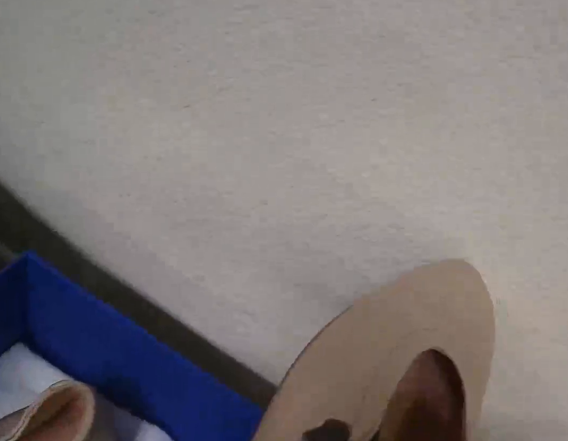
**Can you estimate how far point <308, 93> is from point <164, 255>? (in centimetres) Digits only.**
15.9

**Say how far point <455, 180> is from point <40, 71>. (in centimetres) Digits only.**
23.7

**Quick one: depth of point <405, 199>? (in centimetres) Digits only.**
24.0

**Tell me the distance between point <170, 150> and point <513, 114>. (in centimetres) Digits only.**
17.7

**Which is nearer to the camera, would you say: point <513, 114> or point <308, 93>?**
point <513, 114>

**camera to point <455, 180> distance pls
(in centimetres) Digits only.**
22.4

